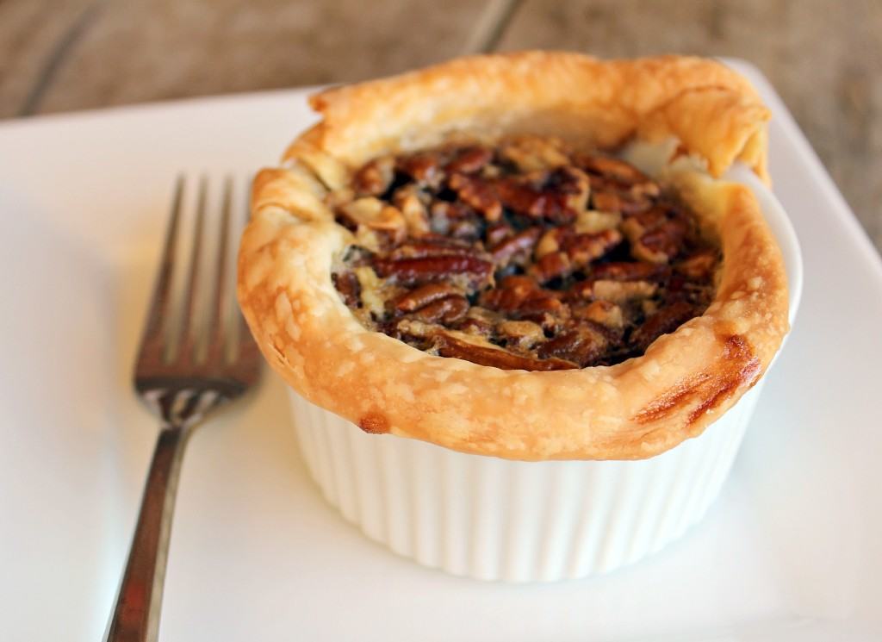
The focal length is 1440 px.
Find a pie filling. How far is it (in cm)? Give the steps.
Position in the image: (521, 255)
Edge pixels: (336, 218), (714, 273)
Span in pixels = sqrt((714 - 336)^2 + (273 - 218)^2) = 382 px
True span ≈ 7.4 cm
Depth = focal length * true span / span in pixels = 1440 * 7.4 / 382 = 27.9 cm
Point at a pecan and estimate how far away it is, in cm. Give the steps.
Position in the image: (496, 355)
Edge pixels: (436, 345), (577, 366)
Span in pixels = sqrt((577 - 436)^2 + (366 - 345)^2) = 143 px
True span ≈ 2.5 cm
Depth = focal length * true span / span in pixels = 1440 * 2.5 / 143 = 25.2 cm
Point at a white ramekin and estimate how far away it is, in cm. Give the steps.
Position in the image: (520, 492)
Edge pixels: (351, 520), (742, 436)
Span in pixels = sqrt((742 - 351)^2 + (520 - 436)^2) = 400 px
True span ≈ 7.3 cm
Depth = focal length * true span / span in pixels = 1440 * 7.3 / 400 = 26.3 cm
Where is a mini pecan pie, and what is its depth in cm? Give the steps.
Position in the image: (521, 255)
Edge pixels: (244, 264), (773, 246)
Span in pixels = sqrt((773 - 244)^2 + (264 - 246)^2) = 529 px
True span ≈ 10.1 cm
Depth = focal length * true span / span in pixels = 1440 * 10.1 / 529 = 27.5 cm
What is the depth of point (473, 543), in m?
0.263
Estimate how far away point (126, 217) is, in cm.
35.2
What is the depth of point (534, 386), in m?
0.241
